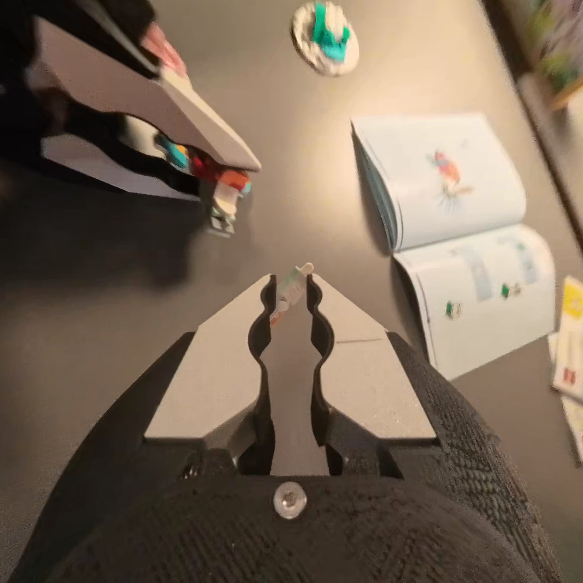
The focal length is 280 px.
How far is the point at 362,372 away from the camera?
0.08 m

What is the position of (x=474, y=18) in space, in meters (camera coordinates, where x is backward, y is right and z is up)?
(-0.350, 0.217, 0.322)

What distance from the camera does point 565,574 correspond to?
24.9 centimetres

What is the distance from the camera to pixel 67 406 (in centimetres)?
16.2

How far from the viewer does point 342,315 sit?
4.07 inches

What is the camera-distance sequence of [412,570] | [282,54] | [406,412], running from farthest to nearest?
1. [282,54]
2. [406,412]
3. [412,570]

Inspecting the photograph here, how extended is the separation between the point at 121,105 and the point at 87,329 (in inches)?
4.90

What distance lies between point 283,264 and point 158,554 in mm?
189

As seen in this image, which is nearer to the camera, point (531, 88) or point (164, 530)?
point (164, 530)

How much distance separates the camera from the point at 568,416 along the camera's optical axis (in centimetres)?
28.4

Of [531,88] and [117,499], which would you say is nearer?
[117,499]

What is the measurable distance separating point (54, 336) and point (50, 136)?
0.11m

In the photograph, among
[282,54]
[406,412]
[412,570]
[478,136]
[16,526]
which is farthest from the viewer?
[478,136]

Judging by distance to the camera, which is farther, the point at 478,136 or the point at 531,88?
the point at 531,88

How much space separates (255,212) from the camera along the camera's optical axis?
0.22 m

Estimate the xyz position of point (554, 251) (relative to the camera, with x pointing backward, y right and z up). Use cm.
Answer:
(-32.5, 30.0, 4.5)

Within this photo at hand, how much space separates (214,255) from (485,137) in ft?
1.03

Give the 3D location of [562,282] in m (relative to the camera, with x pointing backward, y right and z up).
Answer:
(-0.319, 0.304, 0.009)

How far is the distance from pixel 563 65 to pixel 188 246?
47.7 centimetres

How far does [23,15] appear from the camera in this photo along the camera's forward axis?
105 millimetres

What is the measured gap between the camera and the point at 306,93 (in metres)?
0.26

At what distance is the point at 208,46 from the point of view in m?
0.23

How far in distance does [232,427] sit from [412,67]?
380mm
